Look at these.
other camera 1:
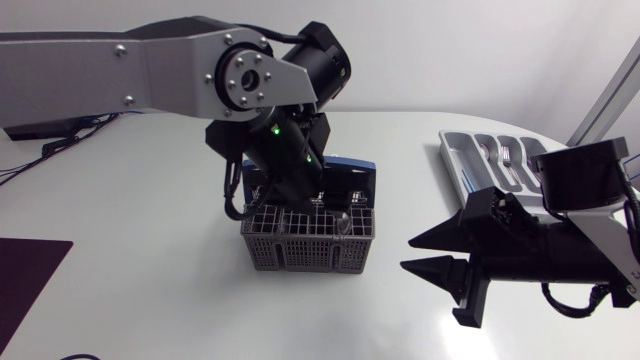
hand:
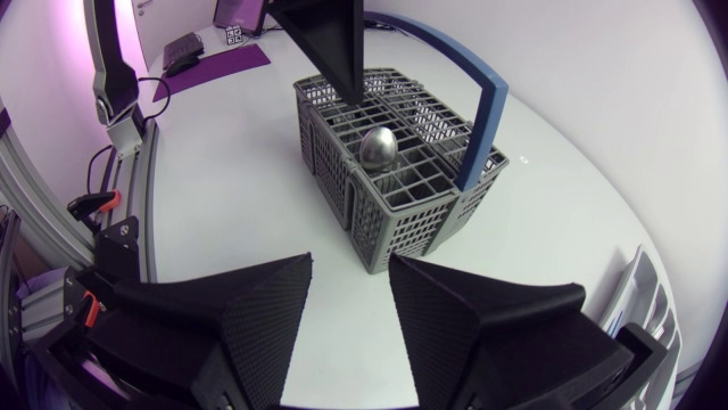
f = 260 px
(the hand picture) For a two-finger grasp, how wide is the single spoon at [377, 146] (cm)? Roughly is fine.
3
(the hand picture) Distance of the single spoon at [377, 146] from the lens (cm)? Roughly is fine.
19
